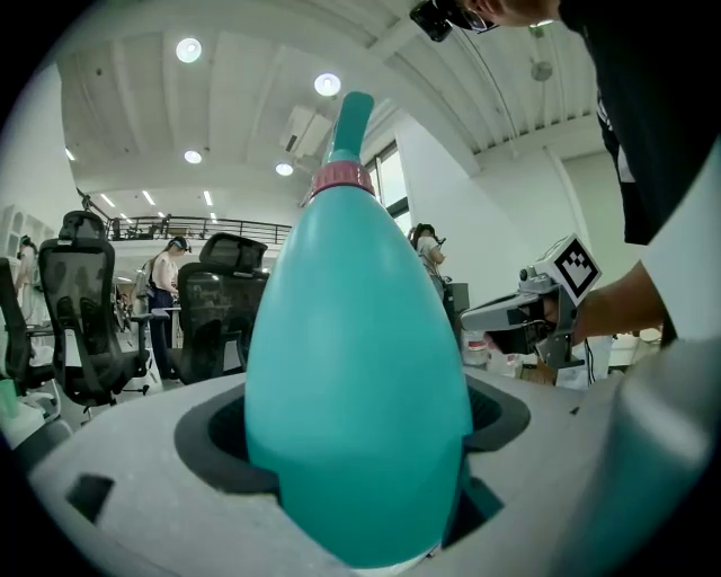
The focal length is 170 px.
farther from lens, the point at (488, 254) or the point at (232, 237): the point at (488, 254)
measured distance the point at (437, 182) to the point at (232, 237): 2.9 meters
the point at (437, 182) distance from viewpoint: 2.4 meters
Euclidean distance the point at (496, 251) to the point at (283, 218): 6.1 meters
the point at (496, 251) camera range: 1.8 meters
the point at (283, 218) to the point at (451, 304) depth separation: 3.8 meters
